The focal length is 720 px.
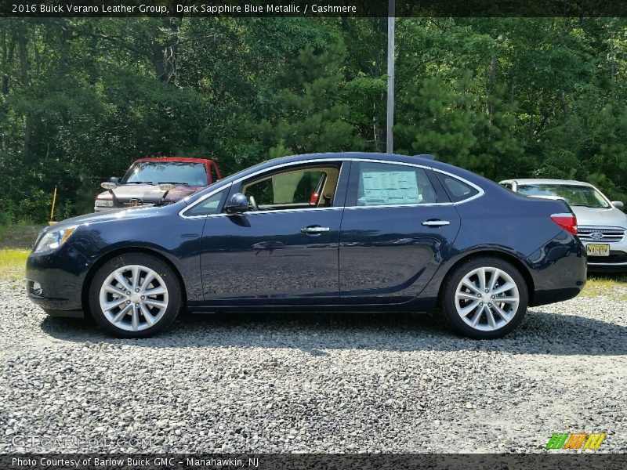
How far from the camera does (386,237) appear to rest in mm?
6469

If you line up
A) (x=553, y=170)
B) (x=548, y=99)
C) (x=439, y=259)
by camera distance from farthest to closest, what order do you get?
(x=548, y=99), (x=553, y=170), (x=439, y=259)

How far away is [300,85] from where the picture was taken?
976 inches

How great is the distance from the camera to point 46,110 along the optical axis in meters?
24.1

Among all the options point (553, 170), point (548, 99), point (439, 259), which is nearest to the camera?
point (439, 259)

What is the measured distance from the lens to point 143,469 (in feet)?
11.4

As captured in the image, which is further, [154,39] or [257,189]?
[154,39]

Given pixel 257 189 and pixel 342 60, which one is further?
pixel 342 60

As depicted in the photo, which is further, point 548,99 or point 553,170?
point 548,99

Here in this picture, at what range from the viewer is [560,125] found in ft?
82.8

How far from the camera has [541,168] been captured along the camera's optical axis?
24.2 meters

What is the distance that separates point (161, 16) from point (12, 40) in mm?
5777

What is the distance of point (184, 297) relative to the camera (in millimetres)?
6496

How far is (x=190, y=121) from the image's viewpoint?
1000 inches

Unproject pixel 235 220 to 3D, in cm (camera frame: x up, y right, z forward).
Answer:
(13, -70, 651)

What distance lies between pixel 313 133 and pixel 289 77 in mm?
2428

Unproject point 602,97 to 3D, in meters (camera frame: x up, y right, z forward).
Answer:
(5.22, 10.97, 27.53)

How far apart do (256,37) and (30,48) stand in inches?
351

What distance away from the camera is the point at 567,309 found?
8.09m

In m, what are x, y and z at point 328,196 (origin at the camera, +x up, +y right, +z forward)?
(0.36, 0.14, 6.75)

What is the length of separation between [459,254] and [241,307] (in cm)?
201

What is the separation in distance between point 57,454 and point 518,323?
425 cm

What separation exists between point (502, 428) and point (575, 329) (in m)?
3.25
